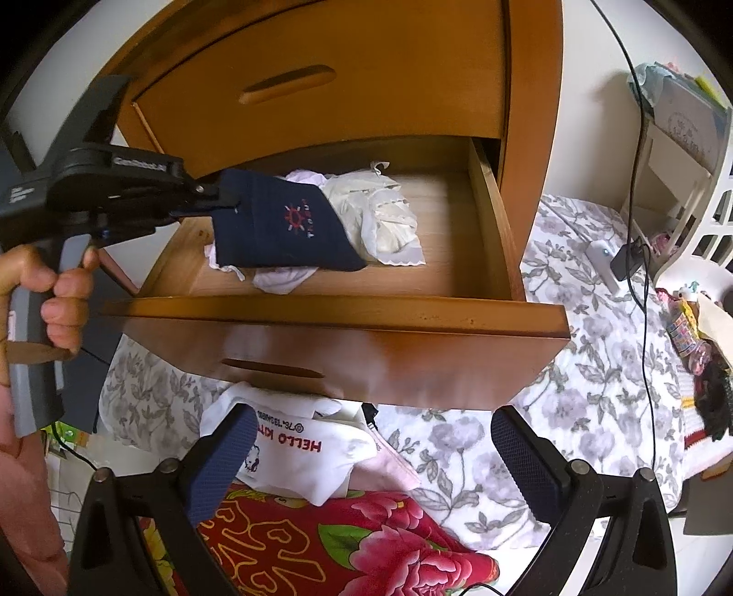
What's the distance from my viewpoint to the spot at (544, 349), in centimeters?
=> ~11.8 centimeters
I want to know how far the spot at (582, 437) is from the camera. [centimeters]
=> ~28.6 centimeters
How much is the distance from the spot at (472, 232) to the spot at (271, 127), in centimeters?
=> ~23.5 centimeters
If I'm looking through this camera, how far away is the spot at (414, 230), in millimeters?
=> ~276 millimeters
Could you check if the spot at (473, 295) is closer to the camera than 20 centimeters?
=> no
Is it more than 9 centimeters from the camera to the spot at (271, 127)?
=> yes
